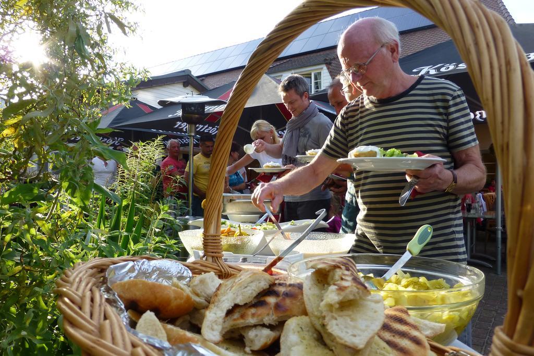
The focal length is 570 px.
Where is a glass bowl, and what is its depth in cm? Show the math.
Pixel: (422, 299)
Opposite edges: (290, 265), (477, 303)
Size in pixels = √((477 - 290)² + (303 - 265)²) = 191 px
True size ≈ 27.1 cm
Depth = focal length · true size / size in pixels = 570 · 27.1 / 191 = 80.9 cm
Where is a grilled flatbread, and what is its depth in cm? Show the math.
Pixel: (347, 303)
Opposite edges: (325, 259), (368, 346)
Size in pixels = √((368 - 325)² + (346 - 259)²) = 97 px
True size ≈ 11.3 cm
Depth = focal length · true size / size in pixels = 570 · 11.3 / 97 = 66.4 cm
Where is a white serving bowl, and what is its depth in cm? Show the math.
Pixel: (316, 243)
Opposite edges: (269, 245), (353, 242)
Size in pixels = √((353 - 269)² + (245 - 242)²) = 84 px
True size ≈ 19.1 cm
Depth = focal length · true size / size in pixels = 570 · 19.1 / 84 = 129.6 cm
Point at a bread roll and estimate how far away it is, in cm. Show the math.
Pixel: (269, 306)
Opposite edges: (223, 324), (302, 294)
Size in pixels = √((302 - 223)² + (324 - 294)²) = 85 px
True size ≈ 10.8 cm
Depth = focal length · true size / size in pixels = 570 · 10.8 / 85 = 72.4 cm
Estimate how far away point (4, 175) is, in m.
0.942
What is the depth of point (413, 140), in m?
1.346
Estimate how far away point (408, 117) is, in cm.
135.2
